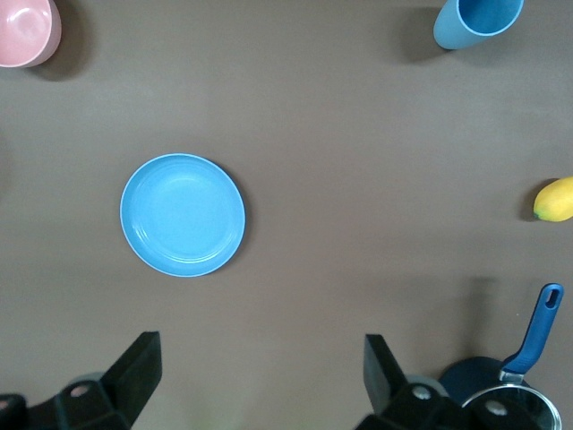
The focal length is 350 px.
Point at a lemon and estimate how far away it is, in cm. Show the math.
Position in the image: (553, 201)
Edges: (553, 182), (553, 221)
Apparent size = 221 - 182 = 39 px
Real size ≈ 6.0 cm
Depth = focal length · real size / apparent size = 350 · 6.0 / 39 = 53.8 cm
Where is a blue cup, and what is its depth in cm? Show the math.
Position in the image: (466, 31)
Edges: (434, 24), (511, 24)
Apparent size = 511 - 434 = 77 px
Real size ≈ 9.8 cm
Depth = focal length · real size / apparent size = 350 · 9.8 / 77 = 44.5 cm
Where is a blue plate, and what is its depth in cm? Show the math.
Position in the image: (182, 210)
Edges: (120, 215), (244, 215)
Apparent size = 244 - 120 = 124 px
Real size ≈ 19.8 cm
Depth = focal length · real size / apparent size = 350 · 19.8 / 124 = 55.9 cm
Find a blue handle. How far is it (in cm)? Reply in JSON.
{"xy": [517, 363], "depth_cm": 52.1}
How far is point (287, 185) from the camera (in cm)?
55.5
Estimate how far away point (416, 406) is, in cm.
9.8
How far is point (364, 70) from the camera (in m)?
0.519
